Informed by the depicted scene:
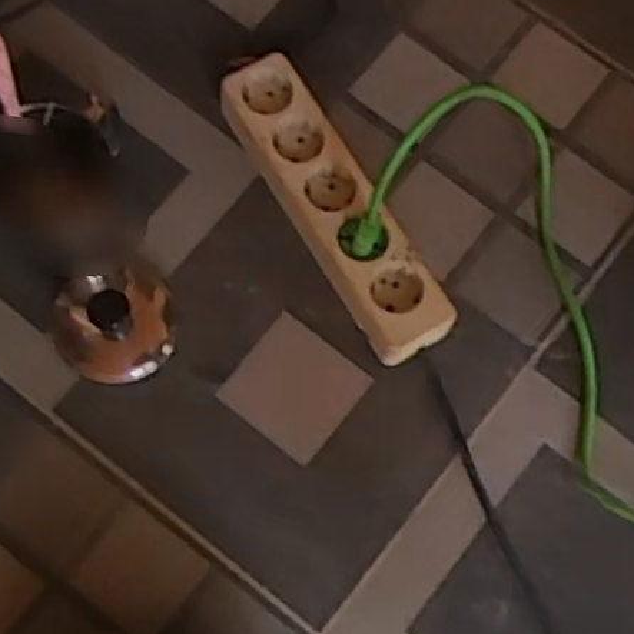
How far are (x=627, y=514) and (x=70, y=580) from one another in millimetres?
385

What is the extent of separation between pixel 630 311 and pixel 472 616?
25.3cm

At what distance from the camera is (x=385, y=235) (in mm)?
662

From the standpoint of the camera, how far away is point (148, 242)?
2.239ft

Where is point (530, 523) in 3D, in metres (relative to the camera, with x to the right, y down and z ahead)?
(0.149, 0.144, 0.649)

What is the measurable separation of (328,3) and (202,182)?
183 mm

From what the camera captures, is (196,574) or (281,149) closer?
(196,574)

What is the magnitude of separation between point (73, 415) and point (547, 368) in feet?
1.124

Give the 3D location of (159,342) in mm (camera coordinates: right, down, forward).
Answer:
(-118, 19, 688)

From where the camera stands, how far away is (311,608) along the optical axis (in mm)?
618

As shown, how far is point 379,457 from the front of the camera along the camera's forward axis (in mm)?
652

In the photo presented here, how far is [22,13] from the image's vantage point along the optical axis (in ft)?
2.339

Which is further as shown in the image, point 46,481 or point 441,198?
point 441,198

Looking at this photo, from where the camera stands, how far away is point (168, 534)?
0.620m

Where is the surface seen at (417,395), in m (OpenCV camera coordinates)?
(0.072, 0.057, 0.669)

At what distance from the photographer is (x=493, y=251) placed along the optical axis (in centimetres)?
71.2

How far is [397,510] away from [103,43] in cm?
41.6

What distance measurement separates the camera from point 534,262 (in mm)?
710

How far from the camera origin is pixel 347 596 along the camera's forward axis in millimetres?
623

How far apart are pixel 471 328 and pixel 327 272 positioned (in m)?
0.115

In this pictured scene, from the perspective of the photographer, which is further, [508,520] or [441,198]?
[441,198]
